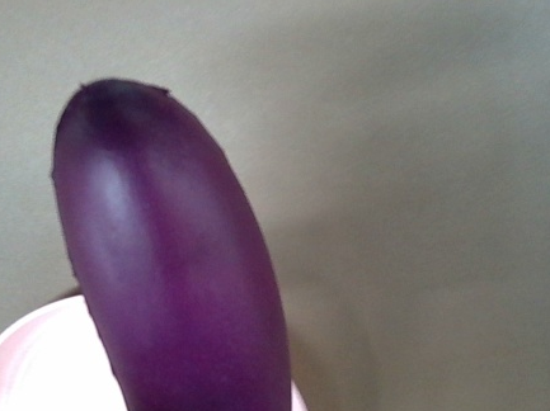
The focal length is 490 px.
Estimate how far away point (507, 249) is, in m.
0.256
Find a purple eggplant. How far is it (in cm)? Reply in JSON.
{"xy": [167, 249], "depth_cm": 8.7}
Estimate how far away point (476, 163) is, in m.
0.243
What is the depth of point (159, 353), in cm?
9.7
